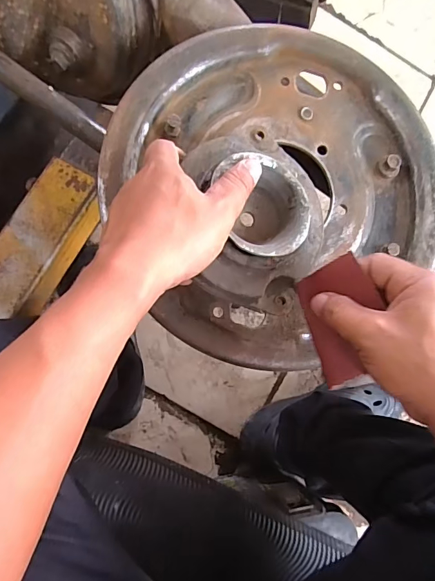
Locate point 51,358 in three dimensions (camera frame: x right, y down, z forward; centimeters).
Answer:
(-7.8, 3.2, 19.2)

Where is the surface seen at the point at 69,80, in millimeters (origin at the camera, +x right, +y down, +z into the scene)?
(-156, -221, 443)

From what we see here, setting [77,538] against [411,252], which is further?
[411,252]

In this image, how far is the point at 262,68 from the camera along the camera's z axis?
0.372m

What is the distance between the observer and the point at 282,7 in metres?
0.551

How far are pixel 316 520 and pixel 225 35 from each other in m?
0.498

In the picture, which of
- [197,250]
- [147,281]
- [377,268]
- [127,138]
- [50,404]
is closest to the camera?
[50,404]

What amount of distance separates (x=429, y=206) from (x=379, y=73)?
12.7 centimetres

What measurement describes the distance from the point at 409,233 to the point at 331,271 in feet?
0.412

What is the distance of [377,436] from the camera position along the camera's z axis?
42.6cm

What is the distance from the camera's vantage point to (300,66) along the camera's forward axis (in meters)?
0.377

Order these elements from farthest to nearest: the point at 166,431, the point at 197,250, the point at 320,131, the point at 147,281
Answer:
the point at 166,431, the point at 320,131, the point at 197,250, the point at 147,281

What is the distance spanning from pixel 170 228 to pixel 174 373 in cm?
46.7

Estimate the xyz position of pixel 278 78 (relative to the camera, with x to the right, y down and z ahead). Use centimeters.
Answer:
(5.6, -19.1, 37.5)

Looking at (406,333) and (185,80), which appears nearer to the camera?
(406,333)

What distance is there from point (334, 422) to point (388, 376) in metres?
0.279

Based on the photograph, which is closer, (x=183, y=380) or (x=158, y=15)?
(x=158, y=15)

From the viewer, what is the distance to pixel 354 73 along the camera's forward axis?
375mm

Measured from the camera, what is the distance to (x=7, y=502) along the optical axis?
0.172 m

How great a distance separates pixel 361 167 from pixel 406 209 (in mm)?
56

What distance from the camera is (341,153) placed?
373 mm

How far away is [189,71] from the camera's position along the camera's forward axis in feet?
1.160

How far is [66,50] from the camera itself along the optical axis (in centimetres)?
39.7
